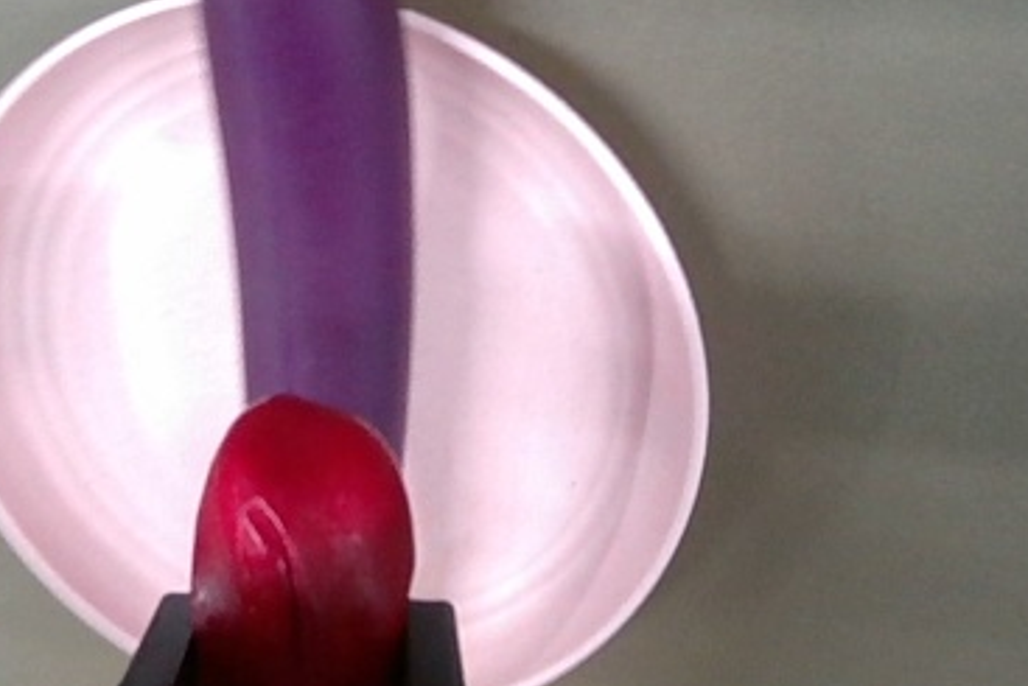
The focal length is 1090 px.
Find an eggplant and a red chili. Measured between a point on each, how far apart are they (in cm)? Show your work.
Eggplant: at (309, 169), depth ~ 20.8 cm
Red chili: at (301, 564), depth ~ 13.0 cm
Offset across the image ~ 5.6 cm
Depth offset = 20.8 - 13.0 = 7.8 cm
Total distance = sqrt(offset across the image**2 + depth offset**2) = sqrt(5.6**2 + 7.8**2) = 9.6 cm
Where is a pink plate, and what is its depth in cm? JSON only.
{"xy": [561, 396], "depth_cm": 26.7}
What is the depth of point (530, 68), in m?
0.250
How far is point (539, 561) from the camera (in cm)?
28.3
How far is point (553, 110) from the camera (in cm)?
22.5
